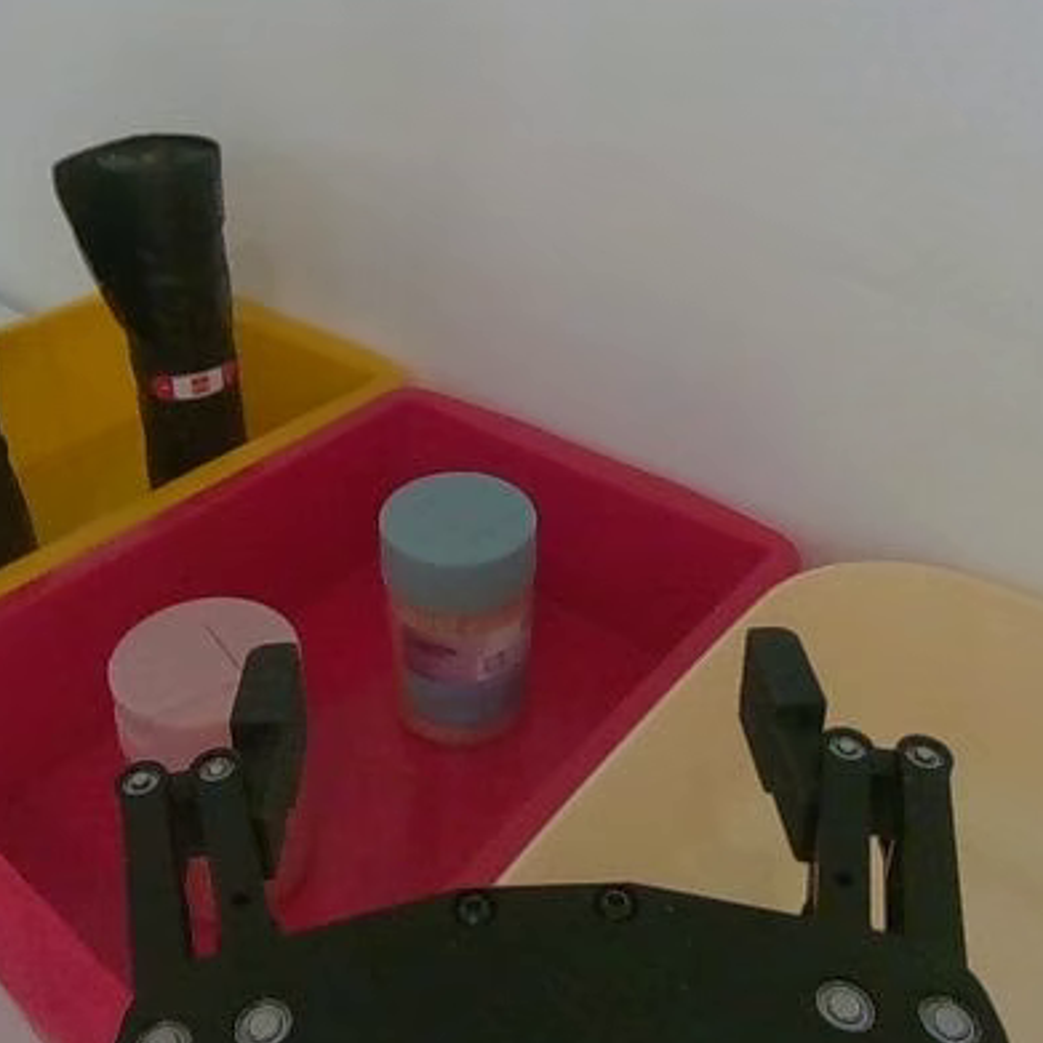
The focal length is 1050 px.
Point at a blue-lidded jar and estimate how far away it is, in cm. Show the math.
Position in the image: (457, 529)
Endpoints: (458, 473), (458, 742)
Size in pixels = 742 − 473 = 269 px
Actual size ≈ 8.8 cm
Depth = focal length × actual size / size in pixels = 1050 × 8.8 / 269 = 34.3 cm
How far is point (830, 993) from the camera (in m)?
0.101
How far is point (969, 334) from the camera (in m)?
0.293
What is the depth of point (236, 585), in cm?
37.1
